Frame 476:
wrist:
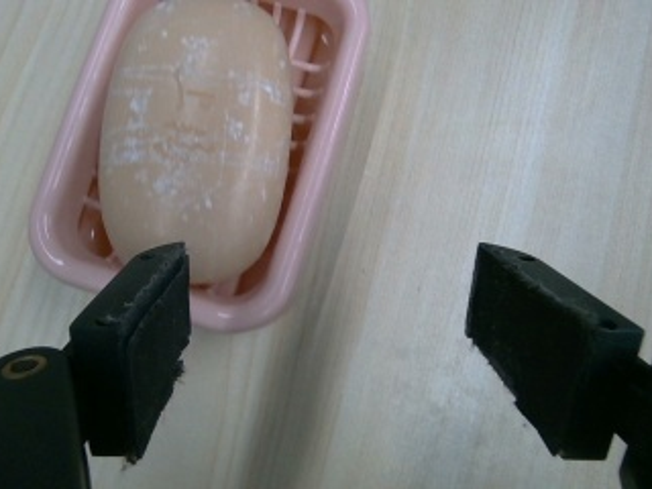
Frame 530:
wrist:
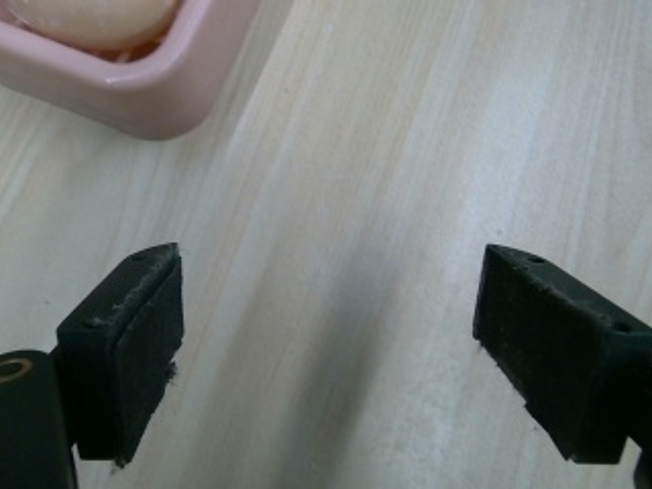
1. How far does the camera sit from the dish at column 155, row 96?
12.0 centimetres.
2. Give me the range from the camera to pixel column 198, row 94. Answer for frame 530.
13.3 centimetres.
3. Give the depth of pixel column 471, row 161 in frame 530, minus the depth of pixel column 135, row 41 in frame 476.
2.6 centimetres.
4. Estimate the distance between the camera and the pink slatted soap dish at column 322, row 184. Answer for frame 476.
13.6 centimetres.
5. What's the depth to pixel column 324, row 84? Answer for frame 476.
15.1 centimetres.
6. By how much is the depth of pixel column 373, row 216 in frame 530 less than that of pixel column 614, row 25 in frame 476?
3.5 centimetres.
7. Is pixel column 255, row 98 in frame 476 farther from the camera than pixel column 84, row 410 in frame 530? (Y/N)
Y.
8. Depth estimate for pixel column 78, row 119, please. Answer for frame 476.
13.4 centimetres.
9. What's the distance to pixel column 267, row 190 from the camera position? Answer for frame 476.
12.7 centimetres.
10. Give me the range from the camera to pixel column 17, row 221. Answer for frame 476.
15.8 centimetres.
